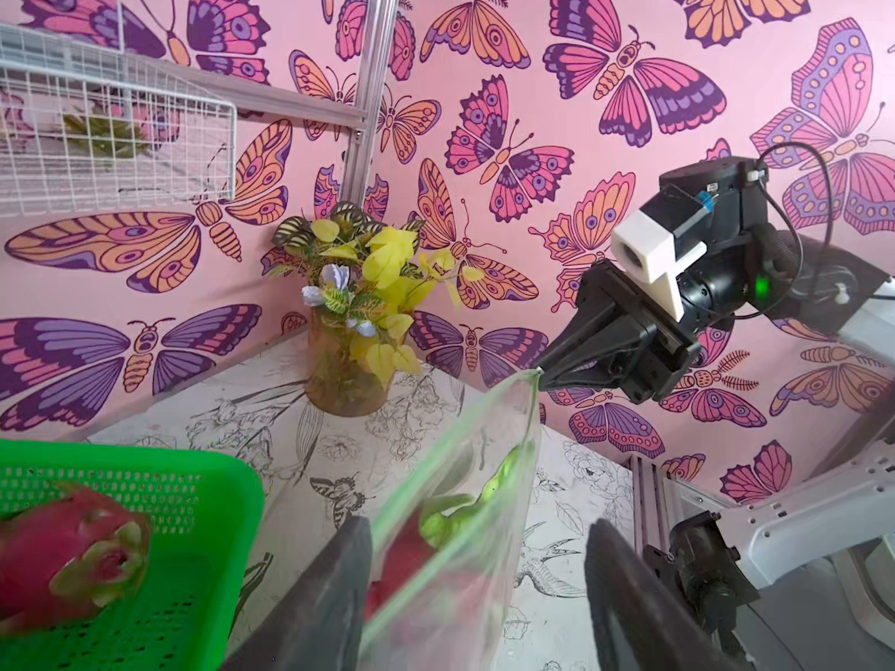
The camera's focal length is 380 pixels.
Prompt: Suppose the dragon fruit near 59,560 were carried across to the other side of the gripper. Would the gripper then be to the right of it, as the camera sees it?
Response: No.

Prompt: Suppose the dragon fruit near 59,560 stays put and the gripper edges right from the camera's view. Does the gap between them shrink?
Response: No.

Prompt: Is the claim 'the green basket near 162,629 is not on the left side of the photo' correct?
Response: No.

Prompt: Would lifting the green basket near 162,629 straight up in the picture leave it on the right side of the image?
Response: No.

